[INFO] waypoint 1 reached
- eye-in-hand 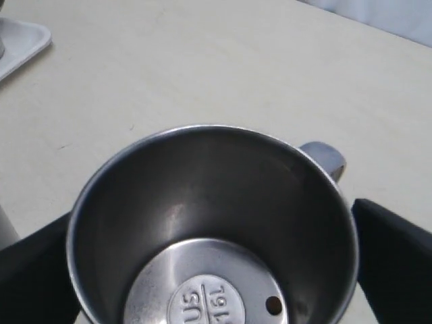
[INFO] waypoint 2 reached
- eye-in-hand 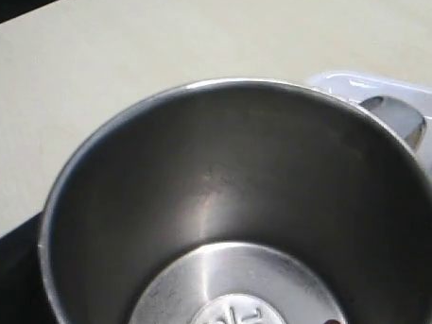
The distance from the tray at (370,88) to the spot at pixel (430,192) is 21.9 centimeters.
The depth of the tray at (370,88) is 29.4 centimeters.
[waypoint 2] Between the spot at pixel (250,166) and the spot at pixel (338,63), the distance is 23.8 centimeters.
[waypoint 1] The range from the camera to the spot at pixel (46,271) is 8.4 centimeters.
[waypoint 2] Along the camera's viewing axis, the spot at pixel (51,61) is 36.8 centimeters out.
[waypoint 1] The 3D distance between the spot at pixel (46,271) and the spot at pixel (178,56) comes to 26.9 centimeters.
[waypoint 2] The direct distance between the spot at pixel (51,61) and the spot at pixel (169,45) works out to 9.4 centimeters.
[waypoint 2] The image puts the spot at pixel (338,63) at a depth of 32.7 centimeters.
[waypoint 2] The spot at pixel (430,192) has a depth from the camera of 8.9 centimeters.
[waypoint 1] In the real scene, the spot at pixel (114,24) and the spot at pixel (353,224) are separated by 34.6 centimeters, point to point.
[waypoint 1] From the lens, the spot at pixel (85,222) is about 10.4 centimeters away.
